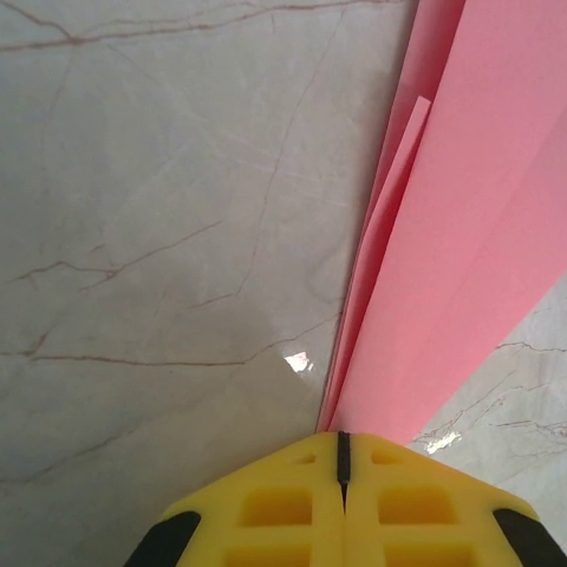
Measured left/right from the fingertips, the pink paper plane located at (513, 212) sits 4.1 cm right.
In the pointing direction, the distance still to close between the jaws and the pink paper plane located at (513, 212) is 3.9 cm.
